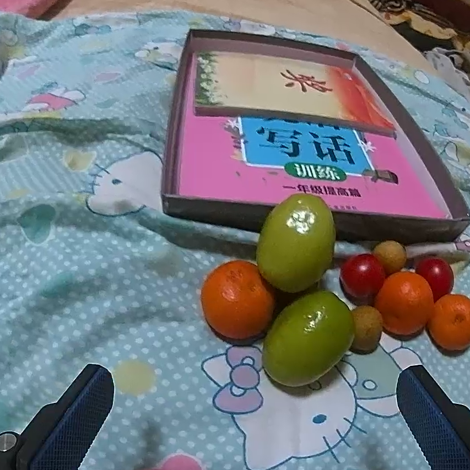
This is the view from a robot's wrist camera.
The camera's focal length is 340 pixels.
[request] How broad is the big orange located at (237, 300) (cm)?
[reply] 3.8 centimeters.
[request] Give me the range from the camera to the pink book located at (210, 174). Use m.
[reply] 0.236 meters.
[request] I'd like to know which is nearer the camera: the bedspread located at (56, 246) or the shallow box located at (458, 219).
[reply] The bedspread.
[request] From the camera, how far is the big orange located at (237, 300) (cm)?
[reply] 17.2 centimeters.
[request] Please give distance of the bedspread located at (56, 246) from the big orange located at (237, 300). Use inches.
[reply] 4.4 inches.
